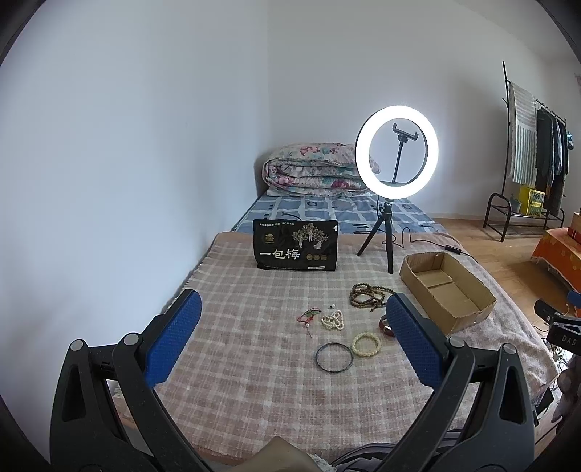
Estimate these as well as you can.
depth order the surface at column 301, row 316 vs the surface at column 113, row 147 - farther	the surface at column 301, row 316
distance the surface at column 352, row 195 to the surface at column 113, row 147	1.335 meters
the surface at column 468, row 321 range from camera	0.338 meters
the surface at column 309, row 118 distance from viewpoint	1.652 meters
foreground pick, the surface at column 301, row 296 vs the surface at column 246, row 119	the surface at column 301, row 296
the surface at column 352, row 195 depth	1.411 meters
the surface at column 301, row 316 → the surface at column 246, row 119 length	1.049 meters
